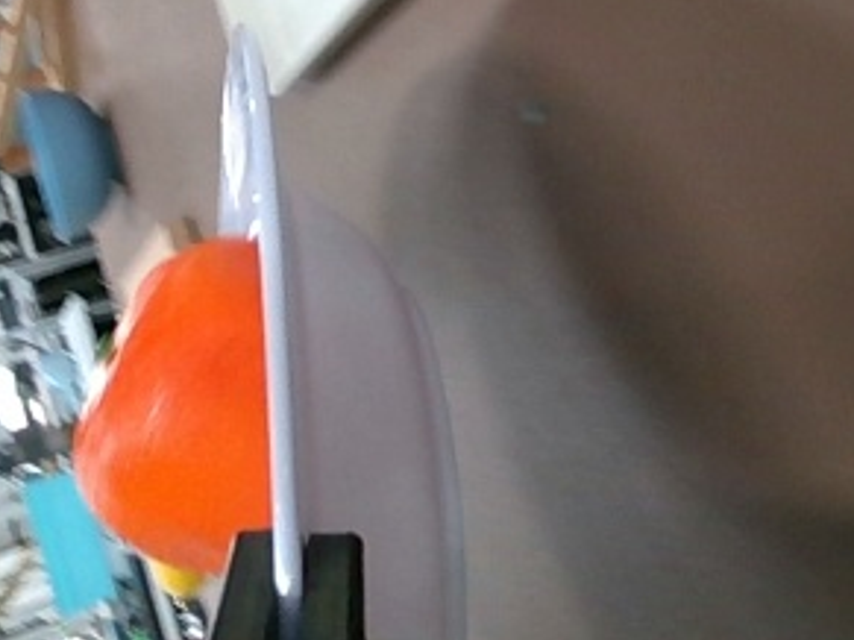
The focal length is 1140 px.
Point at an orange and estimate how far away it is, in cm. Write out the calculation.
Position in the image: (171, 450)
Endpoints: (171, 259), (171, 565)
Apparent size = 565 - 259 = 306 px
Real size ≈ 5.9 cm
Depth = focal length * real size / apparent size = 1140 * 5.9 / 306 = 22.0 cm
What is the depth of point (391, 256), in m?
0.363
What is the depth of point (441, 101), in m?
0.299
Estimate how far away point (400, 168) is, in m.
0.342
